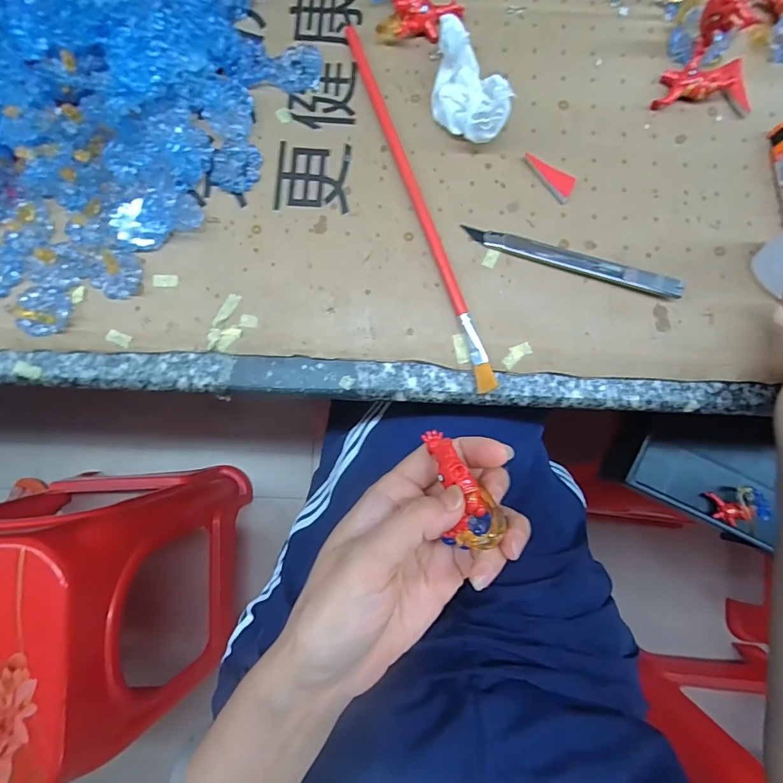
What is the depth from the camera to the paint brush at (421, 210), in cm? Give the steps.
Edge pixels: (351, 27), (488, 391)
True size across the view ~ 25.1 cm
Size in the image = sqrt((488 - 351)**2 + (391 - 27)**2) = 389 px
Focal length ~ 450 px
Depth = focal length * true size / size in the image = 450 * 25.1 / 389 = 29.0 cm
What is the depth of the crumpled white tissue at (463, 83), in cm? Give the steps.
Edge pixels: (461, 20), (448, 132)
True size across the view ~ 7.1 cm
Size in the image = sqrt((461 - 448)**2 + (132 - 20)**2) = 113 px
Depth = focal length * true size / size in the image = 450 * 7.1 / 113 = 28.3 cm
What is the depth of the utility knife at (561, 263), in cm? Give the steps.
Edge pixels: (467, 233), (683, 292)
True size across the view ~ 14.2 cm
Size in the image = sqrt((683 - 467)**2 + (292 - 233)**2) = 224 px
Depth = focal length * true size / size in the image = 450 * 14.2 / 224 = 28.5 cm
